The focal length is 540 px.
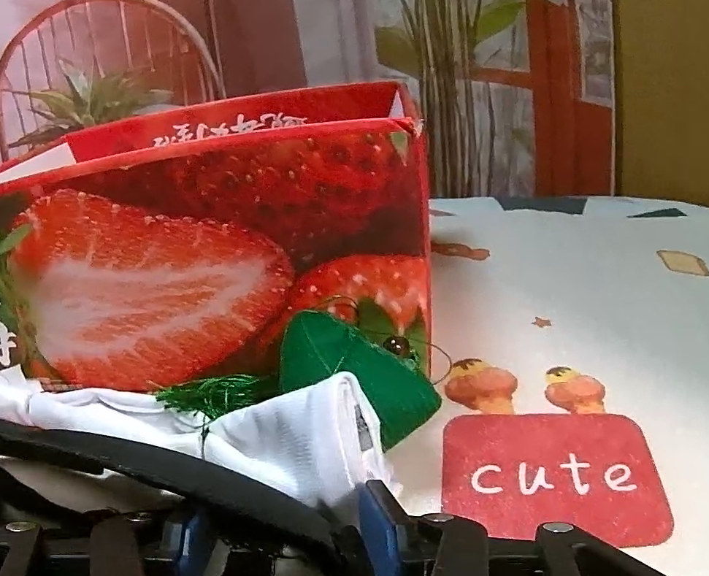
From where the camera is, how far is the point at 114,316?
0.262 metres

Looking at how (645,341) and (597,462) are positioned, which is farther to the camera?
(645,341)

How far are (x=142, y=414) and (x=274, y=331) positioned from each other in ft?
0.247

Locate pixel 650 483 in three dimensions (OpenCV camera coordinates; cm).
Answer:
(12.5, 7.5, 19.1)

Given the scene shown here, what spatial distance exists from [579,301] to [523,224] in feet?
0.494

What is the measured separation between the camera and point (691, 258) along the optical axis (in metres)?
0.390

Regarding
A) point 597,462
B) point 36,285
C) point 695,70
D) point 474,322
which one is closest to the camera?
point 597,462

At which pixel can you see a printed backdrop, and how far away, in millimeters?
[170,0], 638 millimeters

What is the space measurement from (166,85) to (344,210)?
0.588 metres

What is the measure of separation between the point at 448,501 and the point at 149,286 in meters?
0.171

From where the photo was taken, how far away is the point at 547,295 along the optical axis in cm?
34.8

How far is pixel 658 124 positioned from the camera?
1.977ft

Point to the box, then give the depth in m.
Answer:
(170, 263), 0.247 m

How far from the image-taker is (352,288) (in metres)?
0.246

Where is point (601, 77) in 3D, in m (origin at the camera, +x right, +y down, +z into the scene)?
(0.317, -0.275, 0.605)

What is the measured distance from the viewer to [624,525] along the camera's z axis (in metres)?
0.173

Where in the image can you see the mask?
(97,452)

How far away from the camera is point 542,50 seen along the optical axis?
0.607 meters

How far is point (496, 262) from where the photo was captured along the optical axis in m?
0.403

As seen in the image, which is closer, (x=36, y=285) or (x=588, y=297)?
(x=36, y=285)
